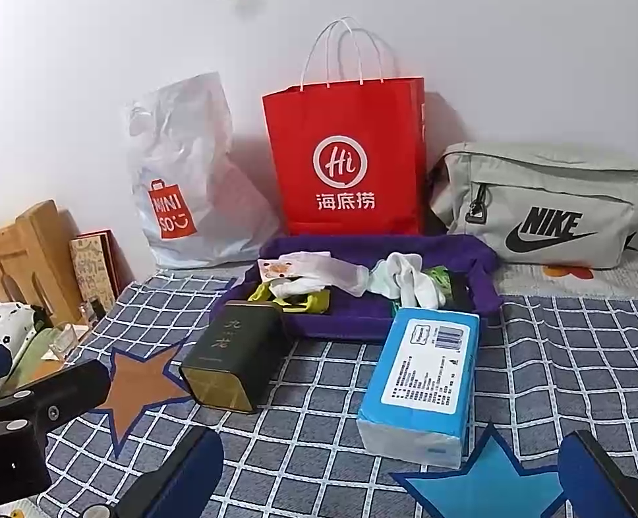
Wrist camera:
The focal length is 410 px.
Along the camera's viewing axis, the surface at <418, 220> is 62.6 cm out.
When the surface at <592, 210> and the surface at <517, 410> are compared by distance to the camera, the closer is the surface at <517, 410>.
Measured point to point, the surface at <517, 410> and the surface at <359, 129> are 43.2 cm apart.
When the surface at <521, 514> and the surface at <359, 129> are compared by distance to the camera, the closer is the surface at <521, 514>.
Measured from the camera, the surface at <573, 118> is 57.1 cm away.
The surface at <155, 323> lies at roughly 58.8 cm from the camera.
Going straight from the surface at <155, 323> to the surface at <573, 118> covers 76.1 cm.
